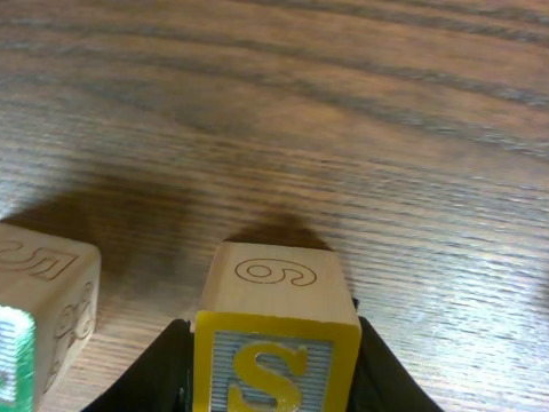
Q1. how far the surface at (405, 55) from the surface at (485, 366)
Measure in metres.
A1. 0.088 m

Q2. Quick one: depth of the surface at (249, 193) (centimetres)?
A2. 9.1 cm

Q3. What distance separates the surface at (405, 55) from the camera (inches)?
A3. 3.2 in

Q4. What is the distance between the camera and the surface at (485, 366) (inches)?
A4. 4.3 in

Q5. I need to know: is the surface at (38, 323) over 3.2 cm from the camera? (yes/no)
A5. yes

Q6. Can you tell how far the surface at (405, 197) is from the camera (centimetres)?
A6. 9.2 cm

